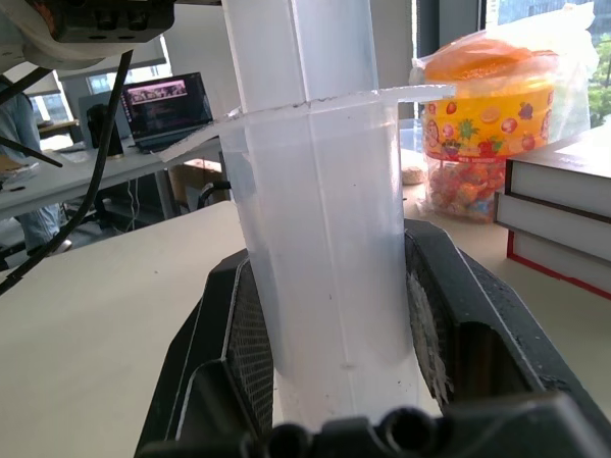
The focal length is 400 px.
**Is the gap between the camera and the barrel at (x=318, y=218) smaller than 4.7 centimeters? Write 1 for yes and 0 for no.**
0

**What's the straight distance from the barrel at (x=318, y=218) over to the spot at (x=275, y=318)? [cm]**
My estimate is 2.6 centimeters.

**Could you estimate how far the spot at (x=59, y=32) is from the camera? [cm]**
That's 17.6 centimeters.

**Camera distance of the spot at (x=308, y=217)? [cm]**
7.6 centimeters or so.

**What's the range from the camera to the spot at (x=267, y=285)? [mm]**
I'd estimate 85 millimeters.

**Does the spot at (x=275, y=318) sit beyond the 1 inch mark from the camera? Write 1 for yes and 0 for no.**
1

